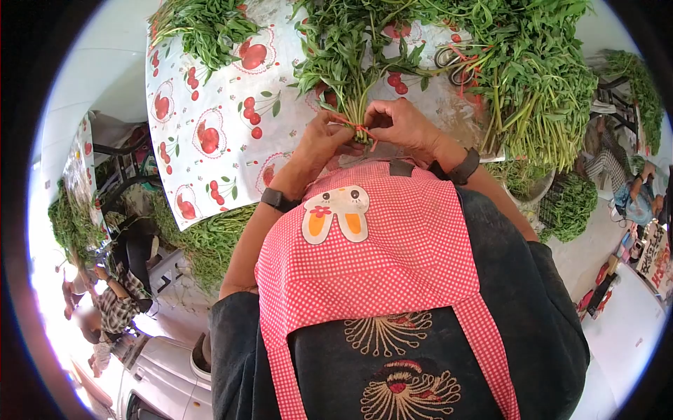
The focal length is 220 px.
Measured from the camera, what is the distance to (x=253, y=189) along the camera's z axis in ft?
1.42

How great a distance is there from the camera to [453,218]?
7.21 inches

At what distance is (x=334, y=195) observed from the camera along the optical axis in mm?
218

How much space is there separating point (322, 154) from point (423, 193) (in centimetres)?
15.9

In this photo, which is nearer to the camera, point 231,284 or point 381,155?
point 231,284

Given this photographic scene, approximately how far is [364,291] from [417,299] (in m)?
0.04

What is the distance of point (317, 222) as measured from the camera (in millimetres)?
185

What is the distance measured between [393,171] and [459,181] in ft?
0.38

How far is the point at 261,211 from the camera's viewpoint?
0.28 metres

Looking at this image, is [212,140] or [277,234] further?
[212,140]

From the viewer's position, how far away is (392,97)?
368 millimetres

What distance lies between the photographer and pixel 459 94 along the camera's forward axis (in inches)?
14.15

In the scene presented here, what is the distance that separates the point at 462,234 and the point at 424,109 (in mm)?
312

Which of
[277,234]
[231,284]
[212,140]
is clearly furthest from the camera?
[212,140]

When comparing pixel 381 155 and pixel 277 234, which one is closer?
pixel 277 234

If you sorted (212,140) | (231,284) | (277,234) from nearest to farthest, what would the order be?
(277,234) → (231,284) → (212,140)

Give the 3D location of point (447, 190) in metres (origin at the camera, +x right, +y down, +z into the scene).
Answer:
(0.092, -0.024, 0.206)

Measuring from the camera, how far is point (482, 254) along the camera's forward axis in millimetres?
171

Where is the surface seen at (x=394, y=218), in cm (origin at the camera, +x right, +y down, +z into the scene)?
(3.5, 0.4, 19.7)

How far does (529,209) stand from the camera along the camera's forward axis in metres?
1.43

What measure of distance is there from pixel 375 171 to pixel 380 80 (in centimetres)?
20.7

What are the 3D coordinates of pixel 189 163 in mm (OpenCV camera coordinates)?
(-418, -126, 409)

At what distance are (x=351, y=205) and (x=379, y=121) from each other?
20.9cm
